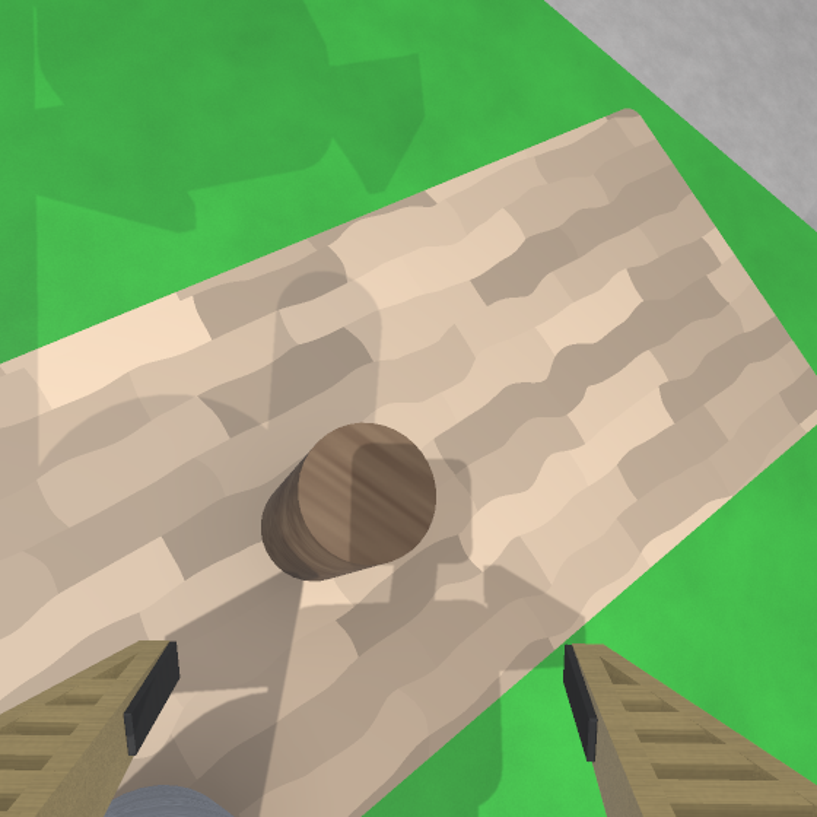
Going by the hand-eye camera, the hand must shift toward point [486, 50] up.
The Euclidean distance from the gripper fingertips to the cylinder seen at [350, 504] is 3.3 inches.
The jaws are nearer to one of point [390, 400] and point [123, 595], namely point [123, 595].
